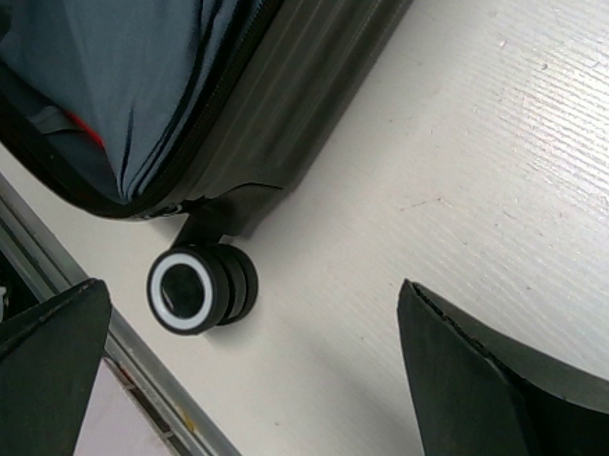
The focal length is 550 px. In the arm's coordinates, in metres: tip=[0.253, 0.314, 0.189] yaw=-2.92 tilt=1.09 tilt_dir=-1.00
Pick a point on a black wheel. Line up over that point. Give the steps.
Black wheel: at (199, 288)
Where the gripper would land: (438, 292)
Error right in the picture ≈ -0.127 m
Error up in the picture ≈ 0.001 m
Picture right, in the arm's axes = (cos(yaw), sin(yaw)) = (cos(-2.92), sin(-2.92)) = (-0.976, -0.220)
Picture up, in the arm's axes = (-sin(yaw), cos(yaw)) = (0.220, -0.976)
Move = error right · picture right + error up · picture up = -0.127 · (-0.976, -0.220) + 0.001 · (0.220, -0.976) = (0.124, 0.027) m
New position = tip + move = (0.253, 0.314) + (0.124, 0.027) = (0.377, 0.341) m
Distance to move = √(0.124² + 0.027²) = 0.127 m
Lined up already (within 0.02 m)? 0.127 ≥ 0.02, so no
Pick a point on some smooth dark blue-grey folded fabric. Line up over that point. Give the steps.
Smooth dark blue-grey folded fabric: at (150, 17)
Where the gripper would land: (438, 292)
Error right in the picture ≈ -0.099 m
Error up in the picture ≈ 0.130 m
Picture right, in the arm's axes = (cos(yaw), sin(yaw)) = (cos(-2.92), sin(-2.92)) = (-0.976, -0.220)
Picture up, in the arm's axes = (-sin(yaw), cos(yaw)) = (0.220, -0.976)
Move = error right · picture right + error up · picture up = -0.099 · (-0.976, -0.220) + 0.130 · (0.220, -0.976) = (0.125, -0.105) m
New position = tip + move = (0.253, 0.314) + (0.125, -0.105) = (0.378, 0.209) m
Distance to move = √(0.125² + (-0.105)²) = 0.163 m
Lined up already (within 0.02 m)? 0.163 ≥ 0.02, so no
